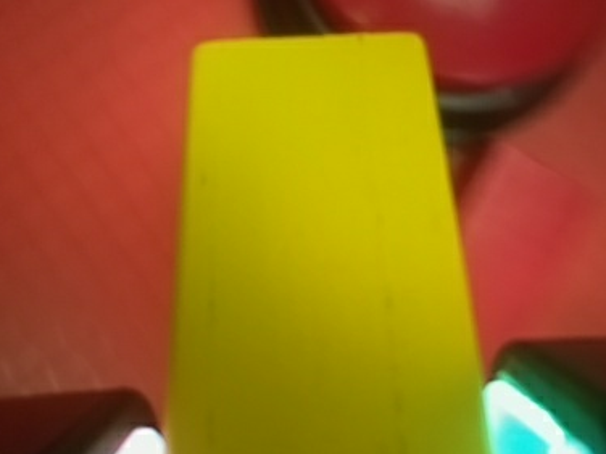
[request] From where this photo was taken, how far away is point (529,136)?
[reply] roughly 0.125 m
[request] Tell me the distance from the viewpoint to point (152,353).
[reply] roughly 0.122 m
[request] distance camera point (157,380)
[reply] roughly 0.122 m
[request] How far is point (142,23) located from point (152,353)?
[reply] roughly 0.076 m
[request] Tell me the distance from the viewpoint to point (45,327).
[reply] roughly 0.122 m
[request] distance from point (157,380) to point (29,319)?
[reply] roughly 0.032 m
